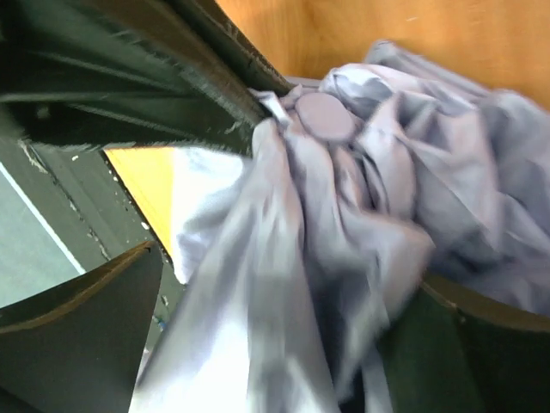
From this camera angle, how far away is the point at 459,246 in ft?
0.397

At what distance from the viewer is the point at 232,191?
135mm

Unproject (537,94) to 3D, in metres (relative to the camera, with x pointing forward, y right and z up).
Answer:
(0.143, 0.100, 0.043)

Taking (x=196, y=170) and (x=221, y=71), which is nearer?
(x=221, y=71)

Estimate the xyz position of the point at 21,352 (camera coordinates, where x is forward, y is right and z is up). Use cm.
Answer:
(6.3, -4.4, -2.6)

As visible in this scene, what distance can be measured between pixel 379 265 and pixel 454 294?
1.8cm

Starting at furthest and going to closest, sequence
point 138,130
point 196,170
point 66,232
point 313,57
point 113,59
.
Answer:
point 66,232, point 313,57, point 196,170, point 138,130, point 113,59

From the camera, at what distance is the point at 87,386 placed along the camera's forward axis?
86 mm

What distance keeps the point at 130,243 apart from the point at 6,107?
0.728ft

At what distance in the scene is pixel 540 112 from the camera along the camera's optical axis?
0.421 feet

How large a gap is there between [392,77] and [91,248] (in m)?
0.303

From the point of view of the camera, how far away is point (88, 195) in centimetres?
28.7

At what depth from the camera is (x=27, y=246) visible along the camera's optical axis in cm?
37.6

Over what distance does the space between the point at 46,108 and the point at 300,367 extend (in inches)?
4.15

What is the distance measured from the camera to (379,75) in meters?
0.114

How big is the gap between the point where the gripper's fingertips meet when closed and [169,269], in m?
0.178

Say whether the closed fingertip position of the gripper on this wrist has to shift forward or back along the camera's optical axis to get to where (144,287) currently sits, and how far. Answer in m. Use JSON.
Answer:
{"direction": "back", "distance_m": 0.023}

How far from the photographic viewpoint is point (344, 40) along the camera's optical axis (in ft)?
0.517

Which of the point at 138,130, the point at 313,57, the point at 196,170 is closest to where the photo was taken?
the point at 138,130

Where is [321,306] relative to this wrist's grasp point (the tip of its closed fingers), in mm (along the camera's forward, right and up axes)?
(-46, 24, -11)

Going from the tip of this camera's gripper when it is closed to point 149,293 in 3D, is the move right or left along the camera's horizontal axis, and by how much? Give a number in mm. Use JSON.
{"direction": "left", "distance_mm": 34}

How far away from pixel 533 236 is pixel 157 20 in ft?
0.434

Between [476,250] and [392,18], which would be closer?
[476,250]

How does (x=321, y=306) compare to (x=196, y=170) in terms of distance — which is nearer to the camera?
(x=321, y=306)

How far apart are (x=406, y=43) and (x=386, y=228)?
3.69 inches

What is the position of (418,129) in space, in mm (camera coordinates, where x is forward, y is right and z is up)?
(116, 44, 24)

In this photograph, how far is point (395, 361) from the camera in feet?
0.347
